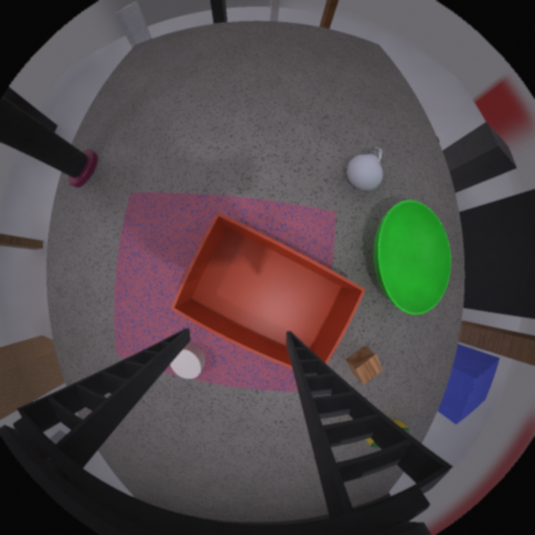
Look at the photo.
in-plane offset from the gripper axis to the cube at pixel (364, 365):
Right by 0.165 m and down by 0.106 m
alignment offset from the tool axis to the cylinder:
Left by 0.089 m and down by 0.095 m
lateral and vertical TCP move to the bin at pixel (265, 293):
Right by 0.018 m and up by 0.001 m
